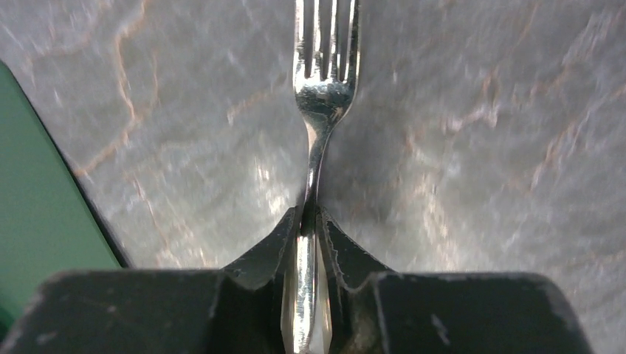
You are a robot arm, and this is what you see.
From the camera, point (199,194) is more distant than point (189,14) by 28 mm.
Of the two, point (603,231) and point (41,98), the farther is point (41,98).
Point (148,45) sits 143 mm from the camera.
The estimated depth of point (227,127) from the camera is 148 mm.
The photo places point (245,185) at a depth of 156 mm.
